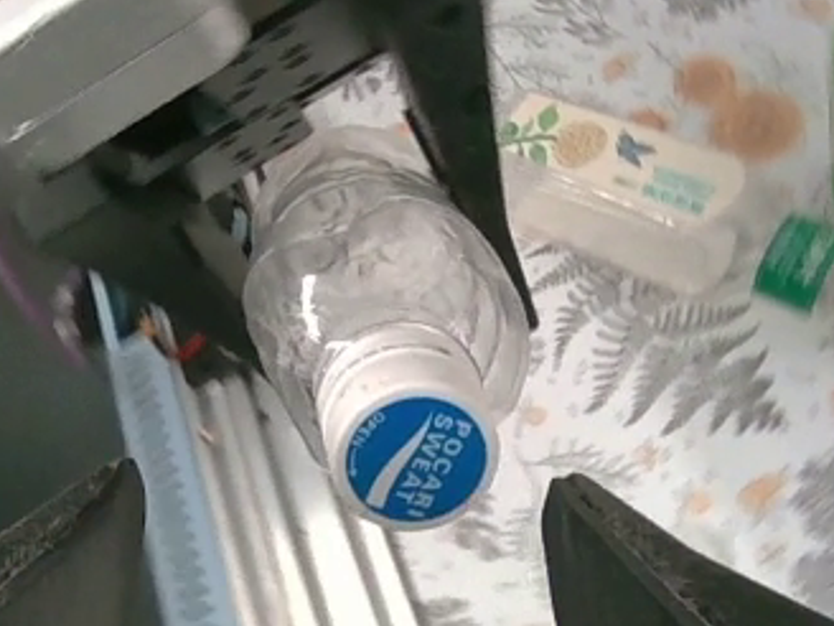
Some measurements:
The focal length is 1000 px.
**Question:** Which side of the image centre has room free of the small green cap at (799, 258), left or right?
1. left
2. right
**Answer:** 1.

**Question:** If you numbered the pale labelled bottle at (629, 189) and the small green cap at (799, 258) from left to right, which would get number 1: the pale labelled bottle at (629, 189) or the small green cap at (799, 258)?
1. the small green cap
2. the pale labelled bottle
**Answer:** 2.

